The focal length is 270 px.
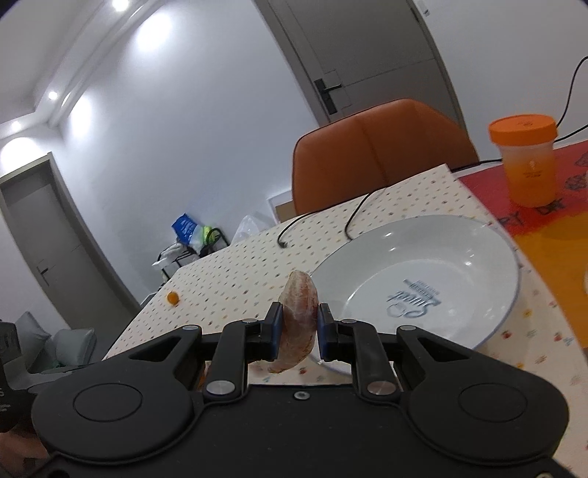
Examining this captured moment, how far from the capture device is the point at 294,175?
0.61 m

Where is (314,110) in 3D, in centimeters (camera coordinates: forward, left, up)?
(148.3, -7.0, 77.8)

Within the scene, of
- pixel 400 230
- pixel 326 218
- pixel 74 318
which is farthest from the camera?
pixel 74 318

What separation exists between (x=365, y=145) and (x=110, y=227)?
8.592ft

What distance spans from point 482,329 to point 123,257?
9.754 ft

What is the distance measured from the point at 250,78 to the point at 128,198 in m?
1.46

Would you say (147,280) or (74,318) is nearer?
(74,318)

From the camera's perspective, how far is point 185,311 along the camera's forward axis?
43.5 cm

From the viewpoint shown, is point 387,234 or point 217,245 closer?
point 387,234

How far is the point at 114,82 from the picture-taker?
154.2cm

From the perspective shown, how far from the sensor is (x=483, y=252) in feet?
0.69

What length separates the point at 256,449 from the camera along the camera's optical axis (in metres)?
0.04

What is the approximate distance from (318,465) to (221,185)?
76.04 inches

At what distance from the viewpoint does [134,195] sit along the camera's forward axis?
79.02 inches

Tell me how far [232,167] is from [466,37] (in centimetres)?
158.2

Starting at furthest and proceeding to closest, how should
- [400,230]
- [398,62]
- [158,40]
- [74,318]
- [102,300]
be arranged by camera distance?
[102,300], [74,318], [158,40], [398,62], [400,230]

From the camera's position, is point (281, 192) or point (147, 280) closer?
point (281, 192)

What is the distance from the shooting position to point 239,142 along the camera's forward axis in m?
1.67

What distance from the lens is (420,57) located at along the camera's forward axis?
1.20 meters

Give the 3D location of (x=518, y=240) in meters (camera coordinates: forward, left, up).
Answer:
(0.230, -0.234, 0.003)

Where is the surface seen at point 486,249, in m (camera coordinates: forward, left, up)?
(0.207, -0.165, -0.006)

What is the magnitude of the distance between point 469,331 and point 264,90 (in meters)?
1.69

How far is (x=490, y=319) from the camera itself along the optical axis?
14.8 cm
